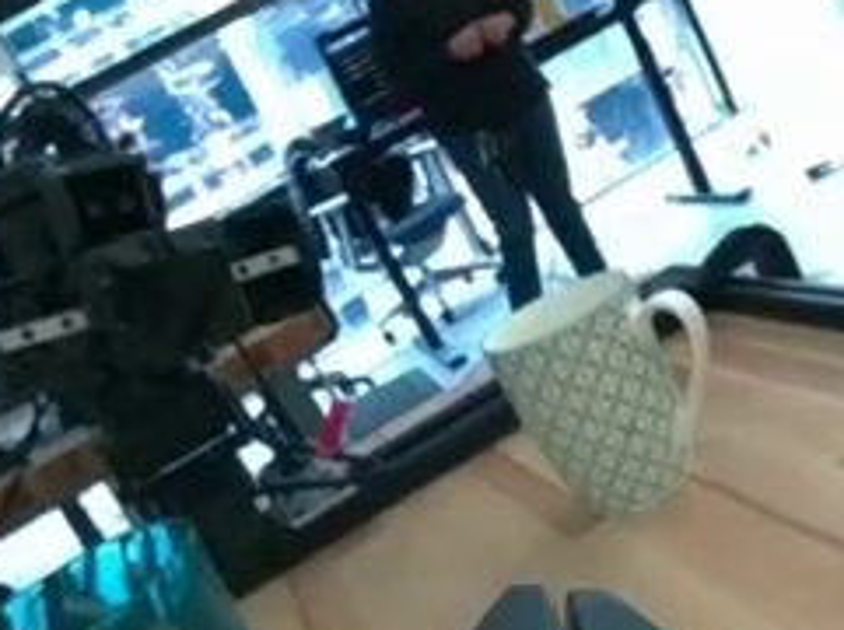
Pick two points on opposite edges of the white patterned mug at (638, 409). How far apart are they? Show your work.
Actual size ≈ 11.9 cm
Edges: (562, 287), (681, 477)
Size in the image = √((681 − 562)² + (477 − 287)²) = 224 px
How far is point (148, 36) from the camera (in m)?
4.346
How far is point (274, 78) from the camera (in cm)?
447.5
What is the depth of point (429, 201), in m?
4.810
